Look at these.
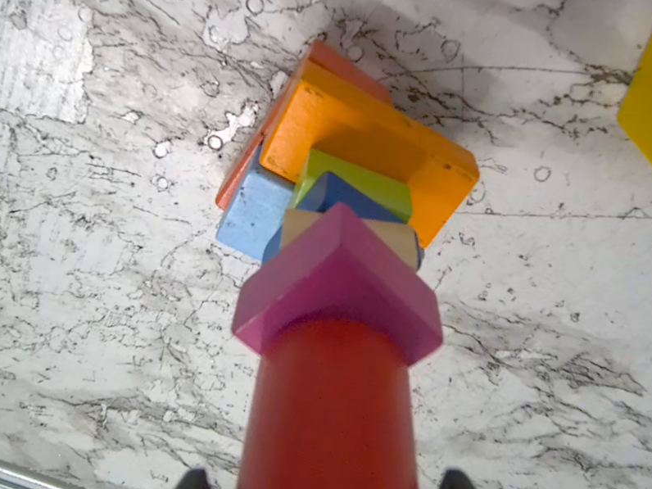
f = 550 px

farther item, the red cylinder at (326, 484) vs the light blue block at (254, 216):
light blue block
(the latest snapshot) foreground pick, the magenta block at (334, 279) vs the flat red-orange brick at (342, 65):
magenta block
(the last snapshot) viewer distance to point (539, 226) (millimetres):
197
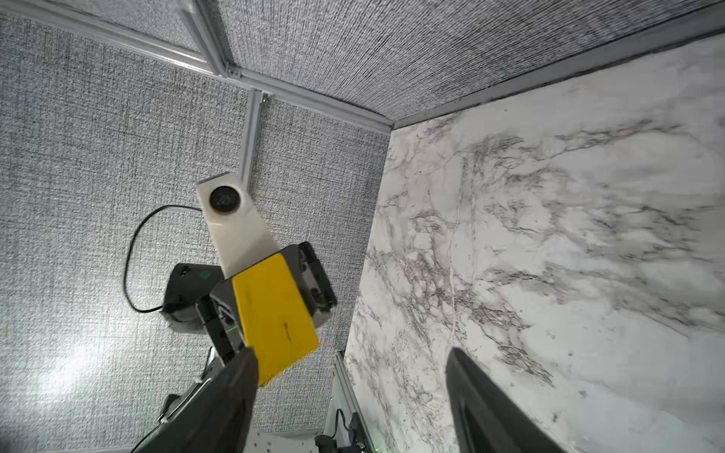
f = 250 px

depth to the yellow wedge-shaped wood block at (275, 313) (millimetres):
122
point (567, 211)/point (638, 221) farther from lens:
point (567, 211)
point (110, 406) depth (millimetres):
702
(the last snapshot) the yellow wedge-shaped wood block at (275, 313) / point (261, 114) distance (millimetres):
685
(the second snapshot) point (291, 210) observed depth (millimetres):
768
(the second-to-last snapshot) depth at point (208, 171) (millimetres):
194
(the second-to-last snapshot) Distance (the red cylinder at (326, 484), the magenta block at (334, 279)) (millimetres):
34
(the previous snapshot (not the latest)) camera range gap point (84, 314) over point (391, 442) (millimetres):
156
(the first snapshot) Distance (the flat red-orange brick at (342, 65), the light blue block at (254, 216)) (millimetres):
50
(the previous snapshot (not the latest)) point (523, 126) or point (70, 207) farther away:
point (70, 207)
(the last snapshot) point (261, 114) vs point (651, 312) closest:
point (651, 312)
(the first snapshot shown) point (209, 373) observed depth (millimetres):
256
